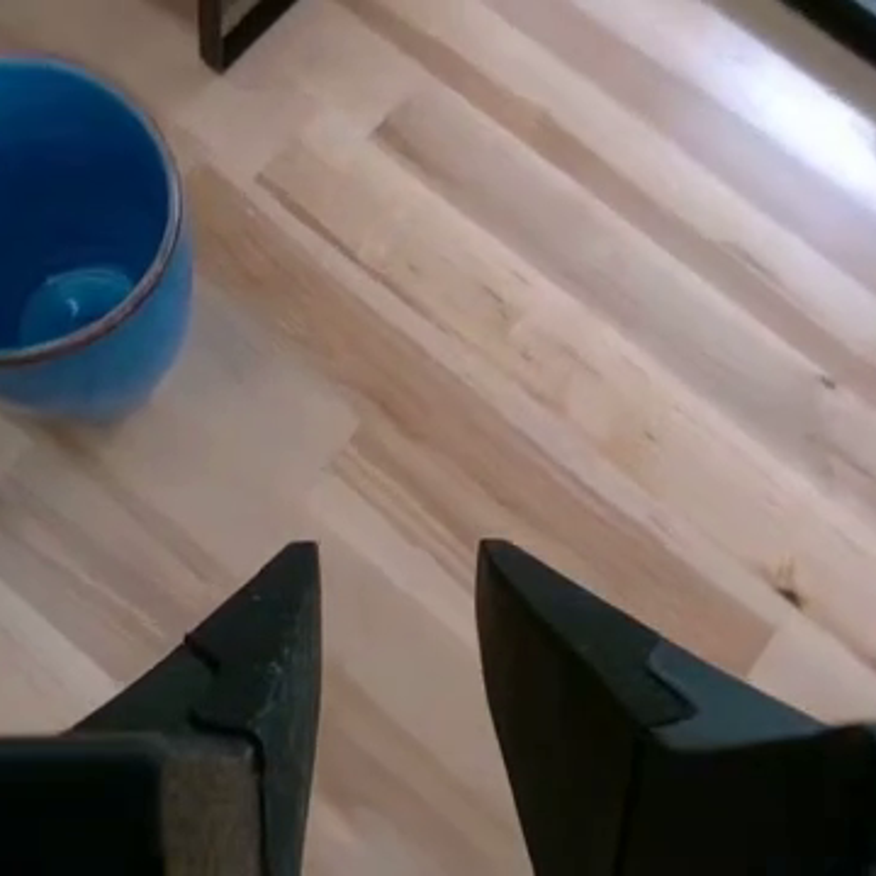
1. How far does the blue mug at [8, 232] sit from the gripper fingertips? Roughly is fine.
approximately 0.21 metres
